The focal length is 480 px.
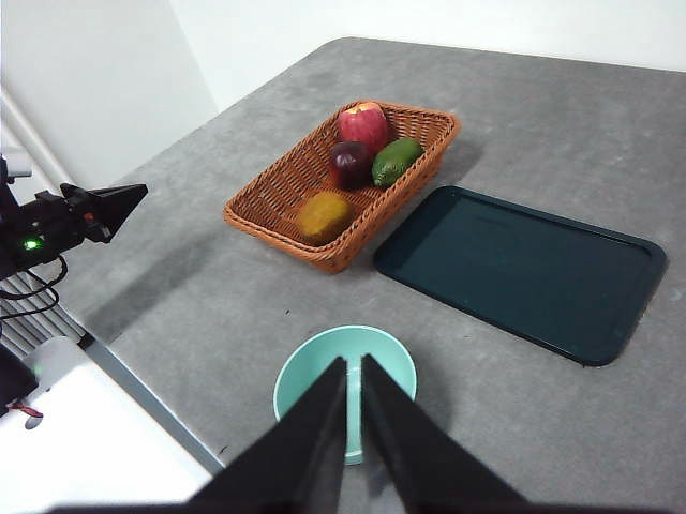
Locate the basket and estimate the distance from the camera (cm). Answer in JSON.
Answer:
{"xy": [269, 210], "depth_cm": 64.1}

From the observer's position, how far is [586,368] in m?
0.418

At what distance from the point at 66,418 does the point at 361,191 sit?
1.392 ft

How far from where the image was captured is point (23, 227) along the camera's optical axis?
463 mm

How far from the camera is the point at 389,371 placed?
16.61 inches

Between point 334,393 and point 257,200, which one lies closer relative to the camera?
point 334,393

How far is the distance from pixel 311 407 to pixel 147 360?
0.499m

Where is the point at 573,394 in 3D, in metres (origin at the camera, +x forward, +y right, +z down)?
(0.405, 0.185, 0.116)

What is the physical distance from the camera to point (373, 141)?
65.3 centimetres

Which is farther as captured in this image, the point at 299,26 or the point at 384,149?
the point at 299,26

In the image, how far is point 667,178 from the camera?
0.553m

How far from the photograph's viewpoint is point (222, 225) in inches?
26.82

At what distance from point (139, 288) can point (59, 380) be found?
138 mm

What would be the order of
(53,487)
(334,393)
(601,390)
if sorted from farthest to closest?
(53,487) → (601,390) → (334,393)

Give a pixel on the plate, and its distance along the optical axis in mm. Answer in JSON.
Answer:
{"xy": [520, 268], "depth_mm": 506}

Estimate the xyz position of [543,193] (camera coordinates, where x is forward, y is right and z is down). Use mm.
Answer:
(580, 230, -75)

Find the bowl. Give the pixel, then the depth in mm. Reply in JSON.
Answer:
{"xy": [306, 374], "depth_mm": 425}

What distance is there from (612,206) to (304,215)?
34.8 cm

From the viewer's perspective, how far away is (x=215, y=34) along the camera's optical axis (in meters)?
1.411

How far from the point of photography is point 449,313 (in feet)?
1.608
